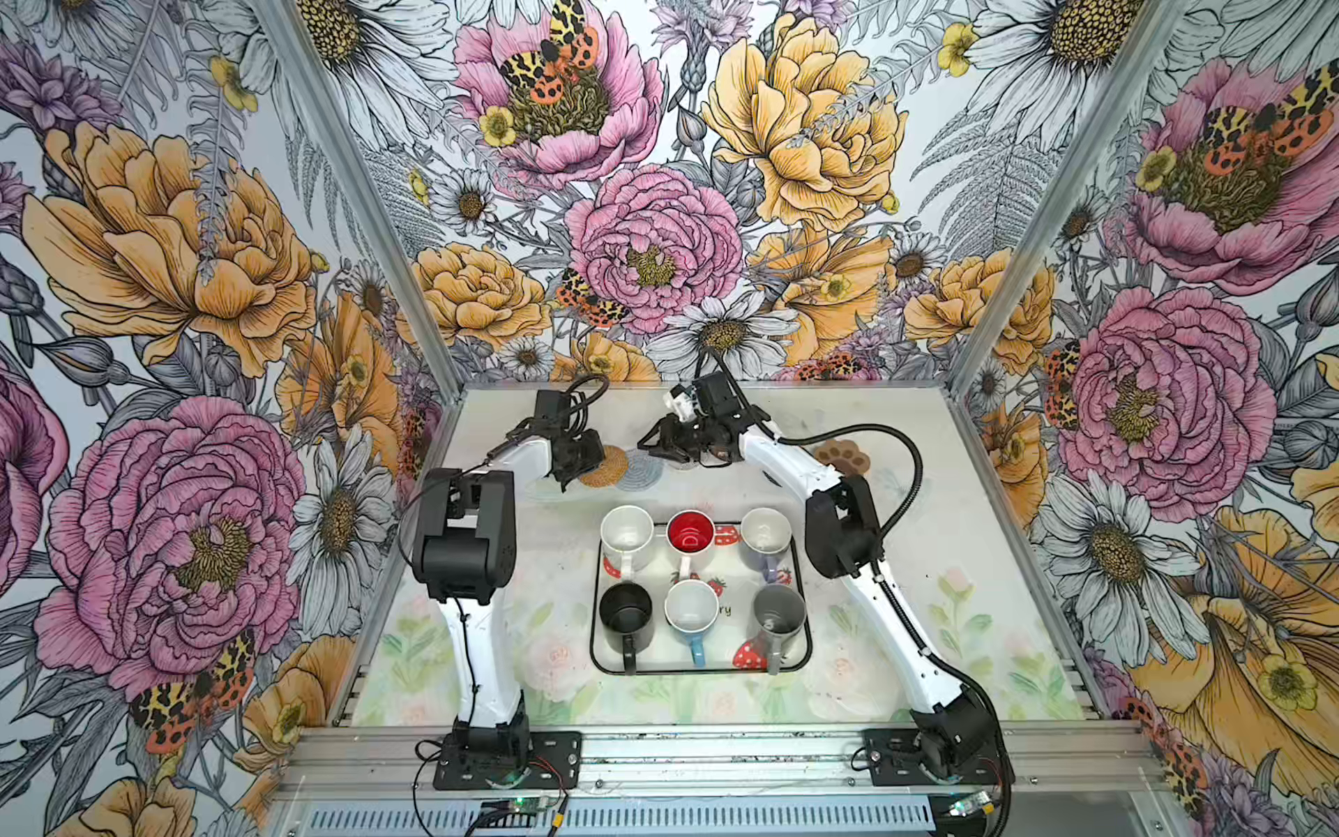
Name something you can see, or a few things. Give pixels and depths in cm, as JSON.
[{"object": "black mug", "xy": [625, 613], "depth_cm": 87.5}, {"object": "blue handled white mug", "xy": [691, 607], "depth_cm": 85.9}, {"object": "strawberry print serving tray", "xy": [723, 616], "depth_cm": 89.2}, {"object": "red inside white mug", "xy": [690, 533], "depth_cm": 96.5}, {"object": "lavender mug", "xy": [769, 530], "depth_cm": 93.4}, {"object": "grey mug", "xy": [778, 613], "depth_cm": 86.0}]
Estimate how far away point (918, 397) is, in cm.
124.8
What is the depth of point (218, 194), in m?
0.647
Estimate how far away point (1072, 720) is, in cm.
78.9
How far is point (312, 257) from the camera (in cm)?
81.4
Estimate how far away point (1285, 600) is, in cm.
60.0
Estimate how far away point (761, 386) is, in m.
1.298
